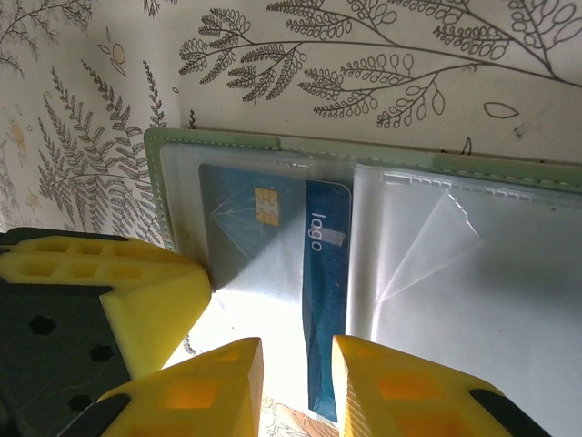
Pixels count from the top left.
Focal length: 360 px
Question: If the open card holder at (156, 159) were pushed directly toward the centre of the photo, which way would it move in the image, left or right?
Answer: right

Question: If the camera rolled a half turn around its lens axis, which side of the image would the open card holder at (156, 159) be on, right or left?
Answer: right

